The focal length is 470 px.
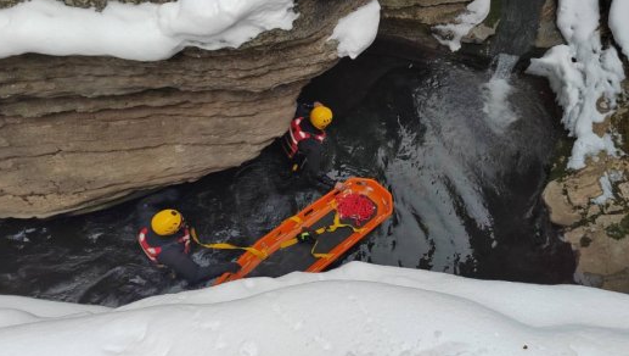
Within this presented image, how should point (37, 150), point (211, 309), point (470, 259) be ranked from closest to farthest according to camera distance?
point (211, 309) < point (37, 150) < point (470, 259)

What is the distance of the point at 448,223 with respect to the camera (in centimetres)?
599

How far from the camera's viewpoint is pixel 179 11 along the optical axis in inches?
153

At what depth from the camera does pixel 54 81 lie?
428 cm

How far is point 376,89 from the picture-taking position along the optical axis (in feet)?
22.9

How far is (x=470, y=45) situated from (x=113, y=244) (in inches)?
230

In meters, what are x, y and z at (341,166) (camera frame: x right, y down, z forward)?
(0.37, -0.16, 6.36)

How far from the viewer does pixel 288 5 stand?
4143 millimetres

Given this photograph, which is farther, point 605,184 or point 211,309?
point 605,184

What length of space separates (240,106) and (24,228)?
290 cm

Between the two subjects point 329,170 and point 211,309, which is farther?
point 329,170

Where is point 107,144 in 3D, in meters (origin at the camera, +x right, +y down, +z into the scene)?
(-2.15, -0.35, 4.96)

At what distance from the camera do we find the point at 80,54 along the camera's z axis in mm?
4025

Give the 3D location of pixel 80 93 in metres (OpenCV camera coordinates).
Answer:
(-2.16, -0.78, 4.39)

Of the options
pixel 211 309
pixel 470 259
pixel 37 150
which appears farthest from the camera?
pixel 470 259

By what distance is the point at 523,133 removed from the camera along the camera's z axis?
21.6ft

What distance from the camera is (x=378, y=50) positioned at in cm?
726

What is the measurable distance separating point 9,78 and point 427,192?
4.76 m

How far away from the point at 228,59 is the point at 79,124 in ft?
5.42

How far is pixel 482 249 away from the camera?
5.82 meters

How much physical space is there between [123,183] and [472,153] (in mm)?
4516

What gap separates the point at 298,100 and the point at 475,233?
2970 millimetres
